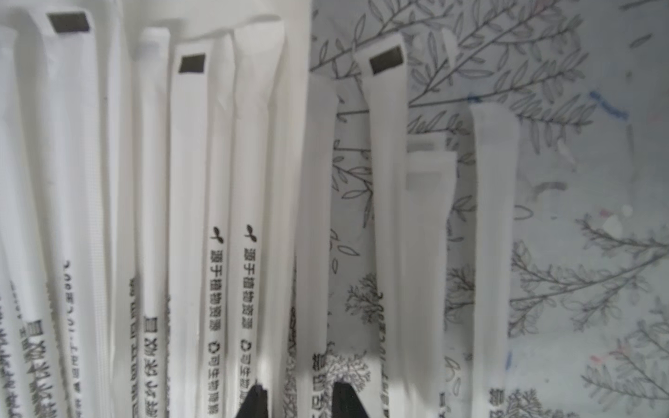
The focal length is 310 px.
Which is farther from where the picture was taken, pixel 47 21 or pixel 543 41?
pixel 543 41

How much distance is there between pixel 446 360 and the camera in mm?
116

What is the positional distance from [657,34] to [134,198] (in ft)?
0.529

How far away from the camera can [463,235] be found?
0.358ft

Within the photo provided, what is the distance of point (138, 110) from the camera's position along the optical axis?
8.8 centimetres

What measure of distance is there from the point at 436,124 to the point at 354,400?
8.0cm

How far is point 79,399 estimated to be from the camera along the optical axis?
0.098m

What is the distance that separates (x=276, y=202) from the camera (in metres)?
0.102

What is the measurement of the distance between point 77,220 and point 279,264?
0.065m

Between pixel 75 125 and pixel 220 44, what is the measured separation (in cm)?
5.0

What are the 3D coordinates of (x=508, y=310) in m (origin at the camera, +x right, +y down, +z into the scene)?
(0.059, 0.033, 0.114)

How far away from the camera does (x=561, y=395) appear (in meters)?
0.120

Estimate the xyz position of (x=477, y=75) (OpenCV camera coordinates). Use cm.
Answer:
(4.2, -3.7, 10.2)

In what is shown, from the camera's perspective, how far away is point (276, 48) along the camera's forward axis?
8.9cm

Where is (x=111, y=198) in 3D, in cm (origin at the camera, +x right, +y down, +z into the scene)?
(-7.1, -0.3, 9.2)

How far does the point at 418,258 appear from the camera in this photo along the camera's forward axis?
104mm

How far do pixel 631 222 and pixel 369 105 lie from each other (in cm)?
9.1

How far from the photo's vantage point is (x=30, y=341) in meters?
0.094

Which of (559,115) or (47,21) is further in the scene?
(559,115)
